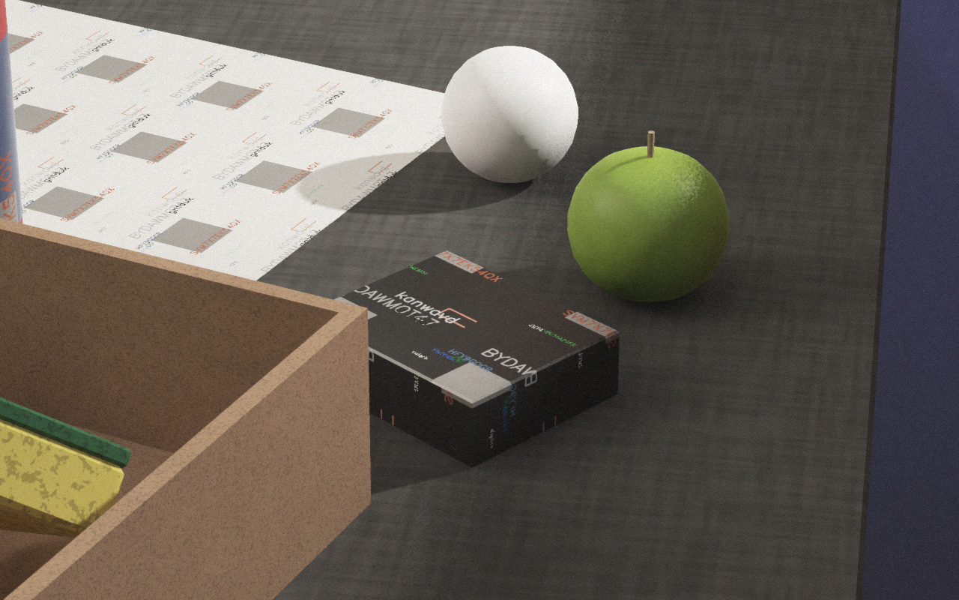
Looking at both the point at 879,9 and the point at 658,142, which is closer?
the point at 658,142

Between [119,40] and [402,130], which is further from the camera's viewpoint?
[119,40]

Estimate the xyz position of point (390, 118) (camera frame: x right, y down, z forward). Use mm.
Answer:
(-39, -80, 1260)

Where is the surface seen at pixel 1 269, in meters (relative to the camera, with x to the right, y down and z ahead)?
(-0.167, -0.011, 1.003)

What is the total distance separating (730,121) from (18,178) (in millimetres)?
338

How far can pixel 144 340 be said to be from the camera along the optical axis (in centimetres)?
98.6

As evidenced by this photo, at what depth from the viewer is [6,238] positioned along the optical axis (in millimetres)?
996

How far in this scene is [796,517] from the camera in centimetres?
97.2

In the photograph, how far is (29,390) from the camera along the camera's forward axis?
1022mm

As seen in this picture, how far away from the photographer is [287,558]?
93.1cm

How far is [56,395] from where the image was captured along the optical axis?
3.336 ft

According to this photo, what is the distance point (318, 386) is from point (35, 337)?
135mm

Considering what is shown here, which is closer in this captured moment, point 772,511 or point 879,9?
point 772,511

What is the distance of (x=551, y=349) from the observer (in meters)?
1.020

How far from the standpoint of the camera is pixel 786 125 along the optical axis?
1255 mm

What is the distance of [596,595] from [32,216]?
1.157 feet

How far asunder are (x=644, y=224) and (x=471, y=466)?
0.131m
